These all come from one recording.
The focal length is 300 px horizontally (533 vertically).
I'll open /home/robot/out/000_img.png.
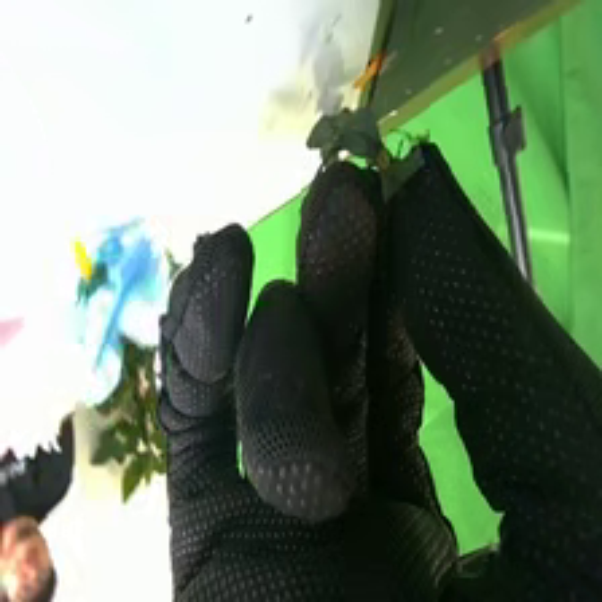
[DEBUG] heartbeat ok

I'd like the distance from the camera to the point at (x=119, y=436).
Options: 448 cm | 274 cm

274 cm

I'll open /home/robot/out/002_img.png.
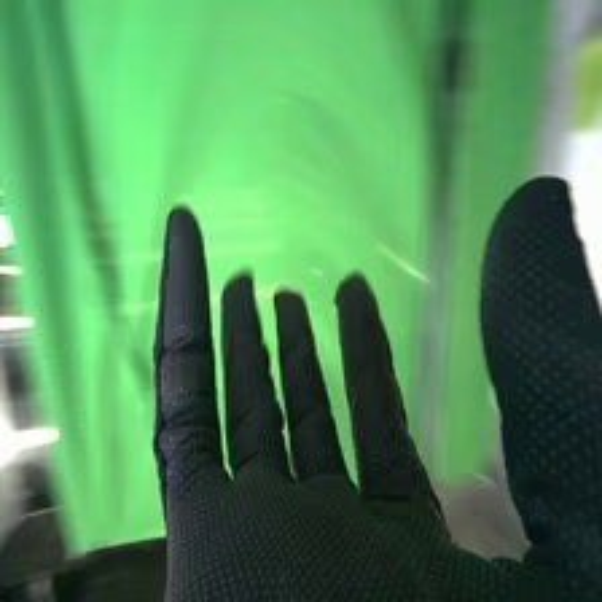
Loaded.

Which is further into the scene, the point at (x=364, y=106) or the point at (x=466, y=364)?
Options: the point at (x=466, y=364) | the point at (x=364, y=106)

the point at (x=466, y=364)

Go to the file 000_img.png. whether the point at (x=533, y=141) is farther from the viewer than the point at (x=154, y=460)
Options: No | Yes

No

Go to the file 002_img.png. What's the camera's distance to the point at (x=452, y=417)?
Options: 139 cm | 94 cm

139 cm

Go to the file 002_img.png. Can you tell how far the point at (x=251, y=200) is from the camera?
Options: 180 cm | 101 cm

101 cm

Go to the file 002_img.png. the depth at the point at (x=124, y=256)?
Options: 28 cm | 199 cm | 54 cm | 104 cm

104 cm

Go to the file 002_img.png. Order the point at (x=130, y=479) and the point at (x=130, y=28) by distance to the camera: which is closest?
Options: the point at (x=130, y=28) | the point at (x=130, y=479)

the point at (x=130, y=28)

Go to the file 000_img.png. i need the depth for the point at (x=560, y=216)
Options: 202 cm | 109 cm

109 cm

